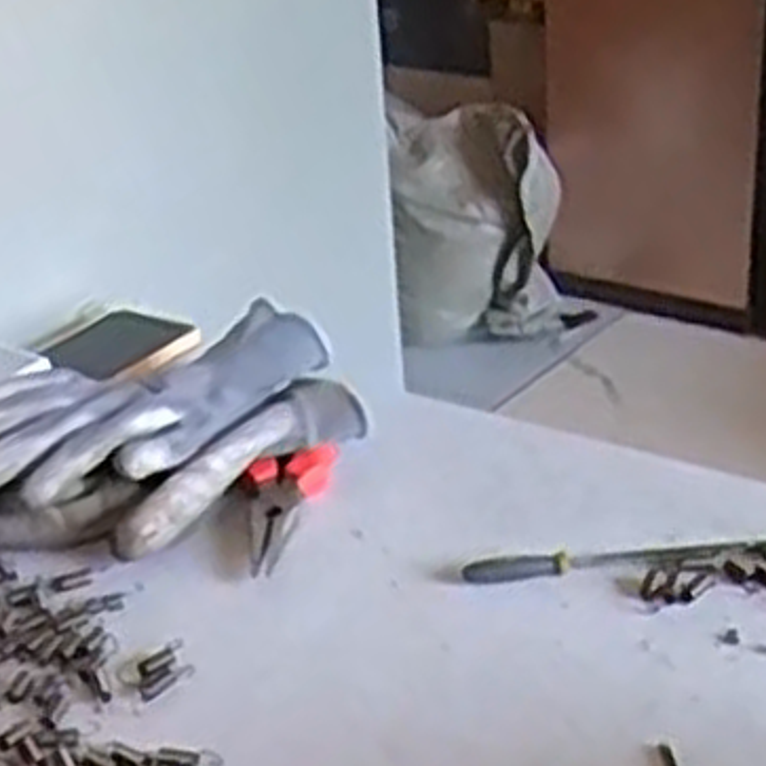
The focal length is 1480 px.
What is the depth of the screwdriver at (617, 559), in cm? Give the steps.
Opposite edges: (458, 574), (765, 550)
Physical size across the line of sight ≈ 15.6 cm
Size in the image = √((765 − 458)² + (574 − 550)²) = 308 px
Distance = focal length × physical size ÷ size in the image = 1480 × 15.6 ÷ 308 = 75.0 cm
